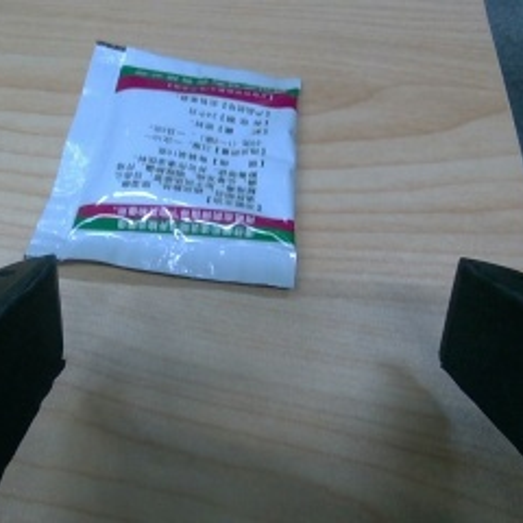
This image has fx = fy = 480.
<question>Can you estimate how wide the single white sachet at (179, 164) actually is?</question>
<answer>0.070 meters.</answer>
<question>How far is the single white sachet at (179, 164) from where the picture was taken?</question>
<answer>0.135 meters.</answer>
